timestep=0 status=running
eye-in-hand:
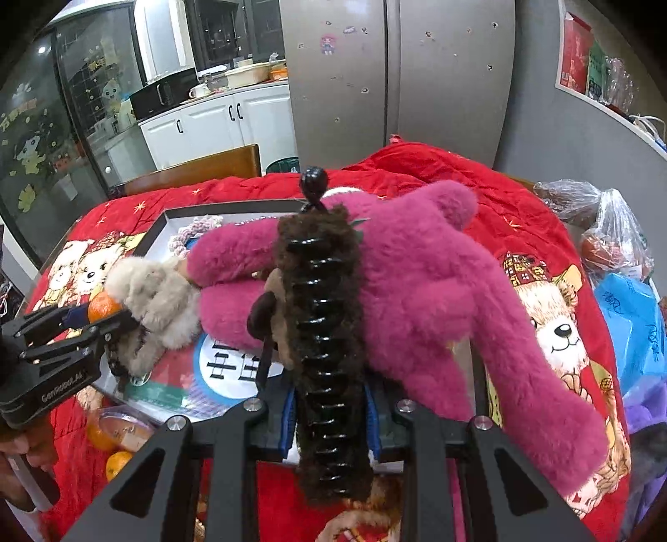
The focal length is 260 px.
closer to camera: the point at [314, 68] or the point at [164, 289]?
I'd say the point at [164, 289].

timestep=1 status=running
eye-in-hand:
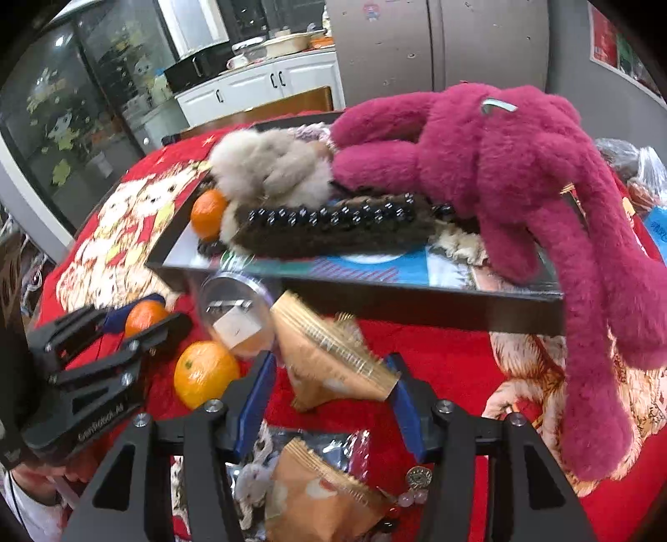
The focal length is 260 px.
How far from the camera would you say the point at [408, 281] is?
The depth is 14.0 cm.

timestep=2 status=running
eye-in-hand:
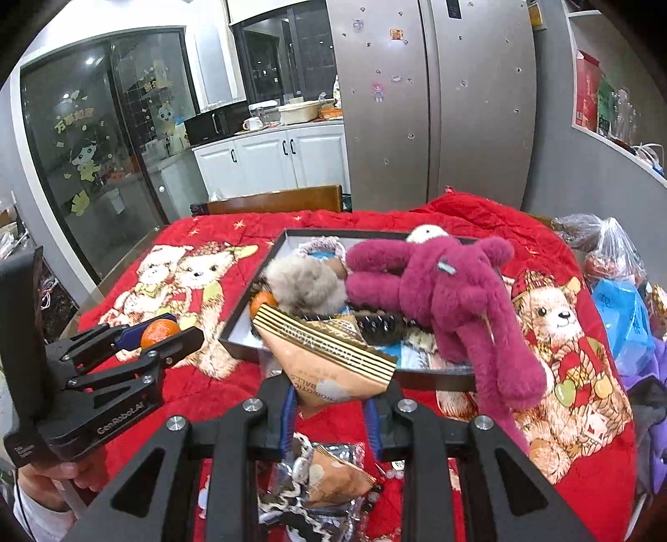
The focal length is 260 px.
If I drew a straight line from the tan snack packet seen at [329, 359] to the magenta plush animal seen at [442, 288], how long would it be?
Roughly 14.8 cm.

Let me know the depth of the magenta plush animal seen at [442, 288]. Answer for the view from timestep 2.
20.0 cm.

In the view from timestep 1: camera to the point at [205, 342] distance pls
Approximately 12.9 cm.

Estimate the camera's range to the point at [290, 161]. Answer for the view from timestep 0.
Approximately 140.1 cm.

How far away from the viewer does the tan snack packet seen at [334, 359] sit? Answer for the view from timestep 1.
About 9.1 cm.

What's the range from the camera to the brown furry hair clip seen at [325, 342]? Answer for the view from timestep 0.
The depth is 8.2 cm.

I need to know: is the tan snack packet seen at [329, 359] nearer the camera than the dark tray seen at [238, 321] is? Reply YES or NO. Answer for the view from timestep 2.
YES

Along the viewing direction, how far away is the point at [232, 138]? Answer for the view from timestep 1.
About 15.1 cm from the camera.

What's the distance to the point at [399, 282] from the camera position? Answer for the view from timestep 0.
8.7 cm, roughly.

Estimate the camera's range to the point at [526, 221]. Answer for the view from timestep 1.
About 9.2 cm.

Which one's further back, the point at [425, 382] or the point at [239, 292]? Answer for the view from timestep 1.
That would be the point at [239, 292].

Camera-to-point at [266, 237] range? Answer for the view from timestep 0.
Estimated at 13.6 cm.

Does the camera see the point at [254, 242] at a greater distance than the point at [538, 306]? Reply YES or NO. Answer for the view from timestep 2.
YES

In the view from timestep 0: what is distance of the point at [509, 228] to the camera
It's roughly 22.8 cm from the lens.

